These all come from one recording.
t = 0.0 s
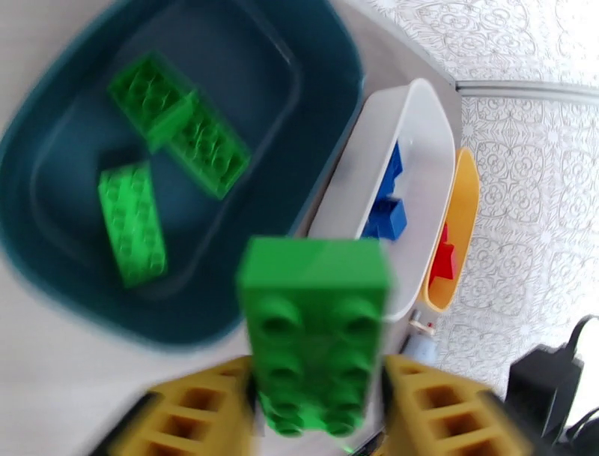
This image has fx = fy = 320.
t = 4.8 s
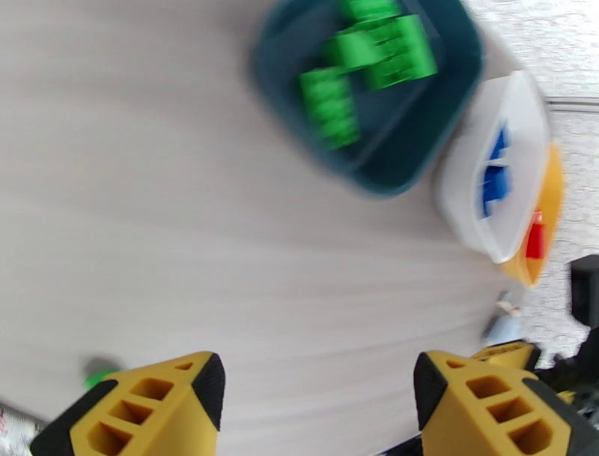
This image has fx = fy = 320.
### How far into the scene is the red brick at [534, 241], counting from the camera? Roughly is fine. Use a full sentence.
The distance between the lens and the red brick at [534, 241] is 16 inches.

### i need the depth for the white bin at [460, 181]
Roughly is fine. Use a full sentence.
The distance between the lens and the white bin at [460, 181] is 12 inches.

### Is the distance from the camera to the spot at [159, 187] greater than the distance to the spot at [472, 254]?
No.

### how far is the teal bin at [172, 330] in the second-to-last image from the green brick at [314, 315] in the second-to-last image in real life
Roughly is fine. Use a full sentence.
As the crow flies, the green brick at [314, 315] in the second-to-last image to the teal bin at [172, 330] in the second-to-last image is 5 inches.

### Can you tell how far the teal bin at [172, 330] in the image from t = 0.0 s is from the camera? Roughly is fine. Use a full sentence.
From the lens, the teal bin at [172, 330] in the image from t = 0.0 s is about 6 inches away.

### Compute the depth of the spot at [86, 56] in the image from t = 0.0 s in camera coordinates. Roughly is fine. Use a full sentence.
Looking through the camera, the spot at [86, 56] in the image from t = 0.0 s is about 4 inches away.

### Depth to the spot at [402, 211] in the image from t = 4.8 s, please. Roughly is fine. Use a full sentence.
The z-distance from the camera to the spot at [402, 211] in the image from t = 4.8 s is 13 inches.

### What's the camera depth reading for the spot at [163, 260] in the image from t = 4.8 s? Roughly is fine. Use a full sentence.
The picture puts the spot at [163, 260] in the image from t = 4.8 s at a depth of 8 inches.

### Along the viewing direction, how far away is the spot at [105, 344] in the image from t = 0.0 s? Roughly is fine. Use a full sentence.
The camera is separated from the spot at [105, 344] in the image from t = 0.0 s by 7 inches.

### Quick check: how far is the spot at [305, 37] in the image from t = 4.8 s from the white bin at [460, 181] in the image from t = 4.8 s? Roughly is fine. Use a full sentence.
The distance separating the spot at [305, 37] in the image from t = 4.8 s and the white bin at [460, 181] in the image from t = 4.8 s is roughly 8 inches.

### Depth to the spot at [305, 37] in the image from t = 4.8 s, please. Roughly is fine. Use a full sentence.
The picture puts the spot at [305, 37] in the image from t = 4.8 s at a depth of 9 inches.

